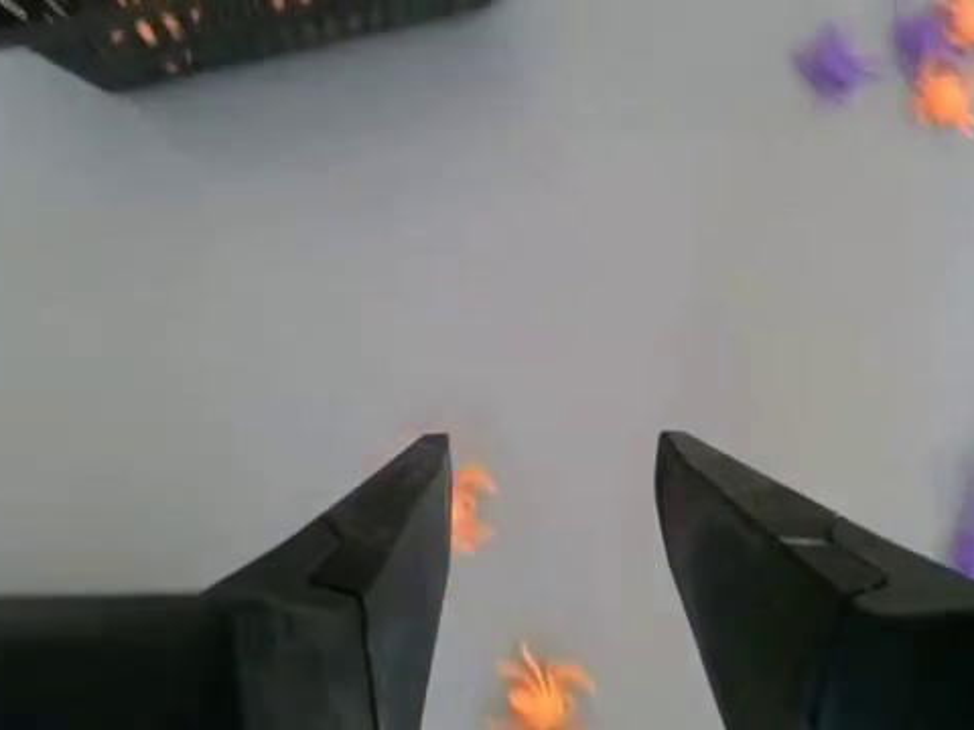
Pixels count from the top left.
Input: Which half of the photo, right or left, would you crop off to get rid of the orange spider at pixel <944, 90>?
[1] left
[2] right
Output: 2
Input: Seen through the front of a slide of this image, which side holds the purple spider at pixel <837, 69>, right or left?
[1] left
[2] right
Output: 2
